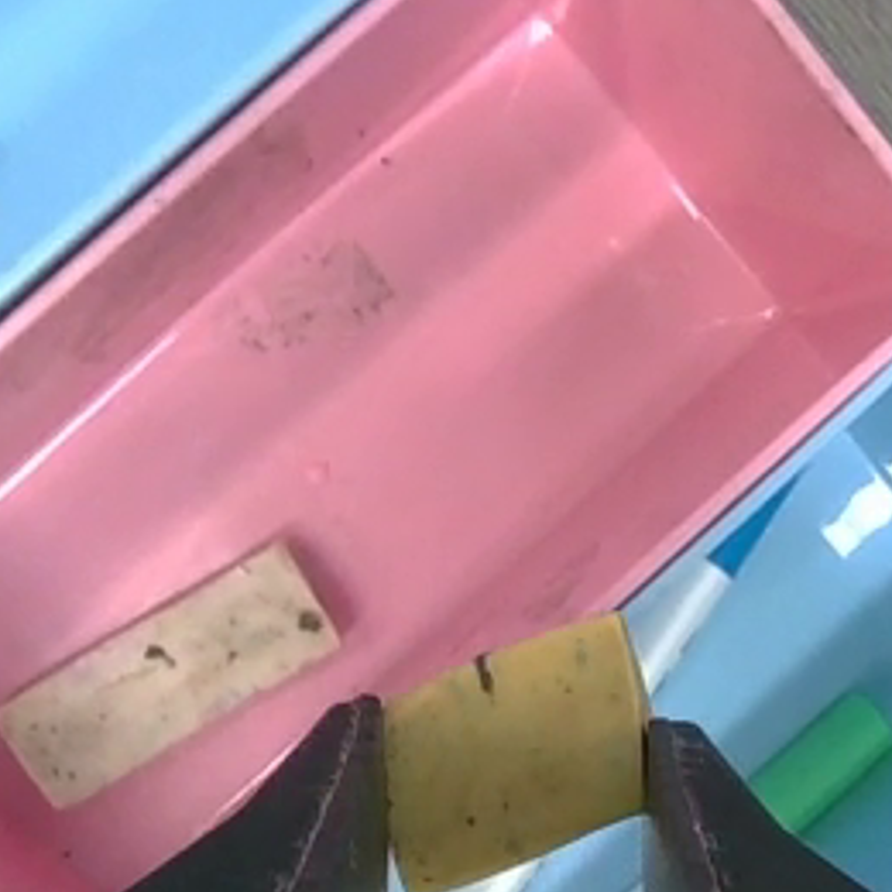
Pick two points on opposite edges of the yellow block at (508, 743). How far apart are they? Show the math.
Actual size ≈ 2.2 cm
Endpoints: (477, 659), (548, 848)
Apparent size = √((548 - 477)² + (848 - 659)²) = 202 px
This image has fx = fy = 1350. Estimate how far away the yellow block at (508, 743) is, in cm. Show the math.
Distance from the camera = focal length · actual size / apparent size = 1350 · 2.2 / 202 = 14.7 cm
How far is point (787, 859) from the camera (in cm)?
10.0
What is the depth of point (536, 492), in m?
0.233
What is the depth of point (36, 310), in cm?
15.5
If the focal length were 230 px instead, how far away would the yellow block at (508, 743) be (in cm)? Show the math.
Distance from the camera = focal length · actual size / apparent size = 230 · 2.2 / 202 = 2.5 cm
